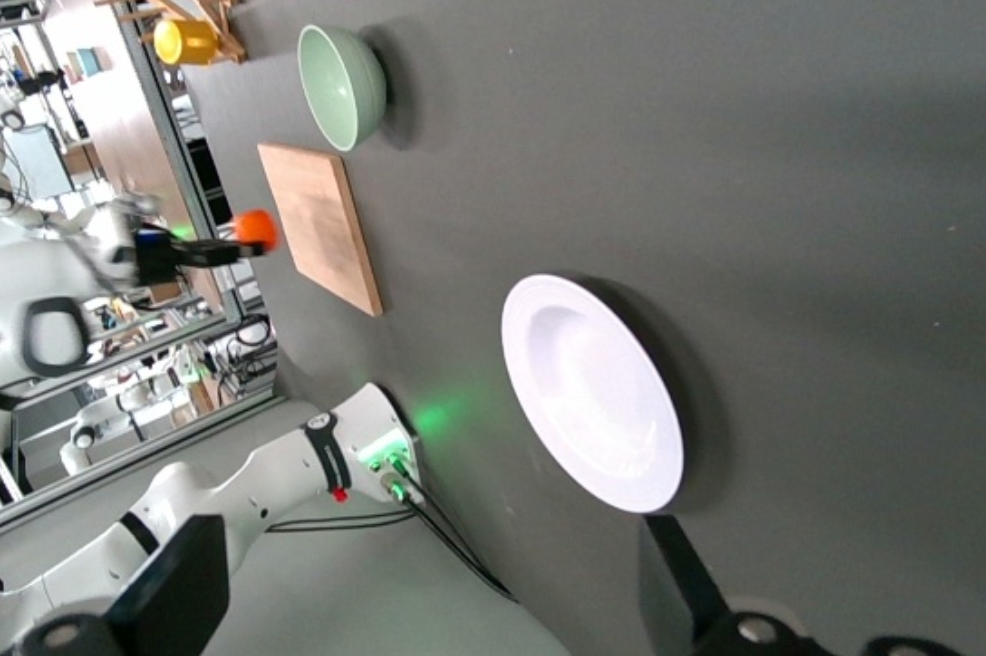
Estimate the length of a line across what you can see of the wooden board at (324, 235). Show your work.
Real span ≈ 24.9 cm
Endpoints: (298, 150), (346, 302)
Span in the image = √((346 - 298)² + (302 - 150)²) = 159 px
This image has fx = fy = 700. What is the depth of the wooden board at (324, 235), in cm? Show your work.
Distance from the camera = focal length · real span / span in the image = 700 · 24.9 / 159 = 109.6 cm
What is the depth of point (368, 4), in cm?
71.9
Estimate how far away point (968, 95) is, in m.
0.305
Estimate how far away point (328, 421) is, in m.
1.134
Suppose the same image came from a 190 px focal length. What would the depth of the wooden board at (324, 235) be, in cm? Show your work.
Distance from the camera = focal length · real span / span in the image = 190 · 24.9 / 159 = 29.8 cm
